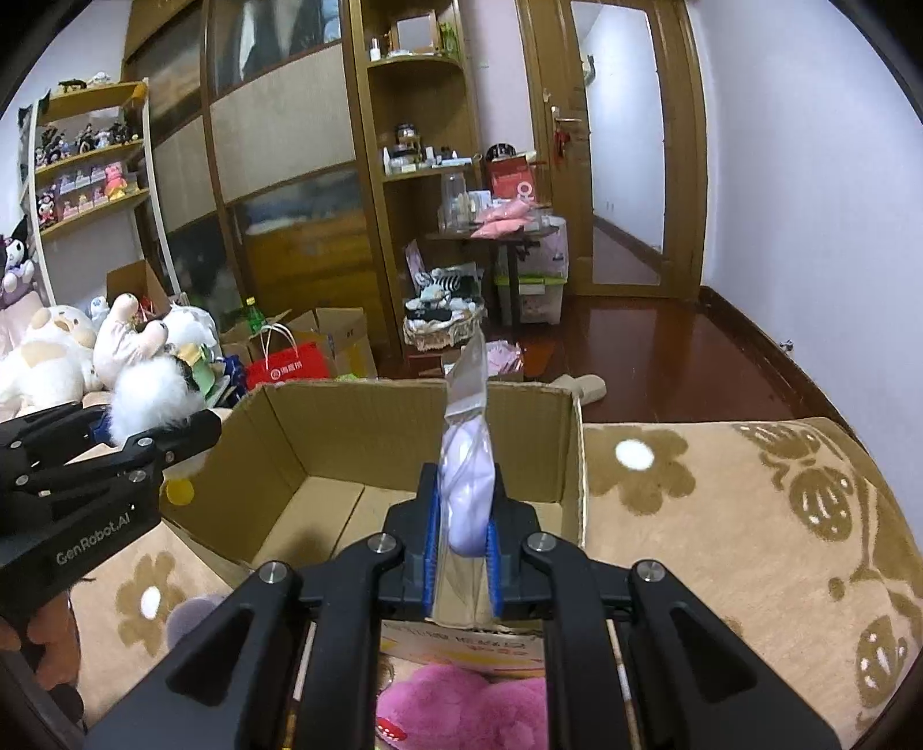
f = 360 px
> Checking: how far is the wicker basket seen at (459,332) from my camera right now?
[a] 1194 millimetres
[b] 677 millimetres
[a]
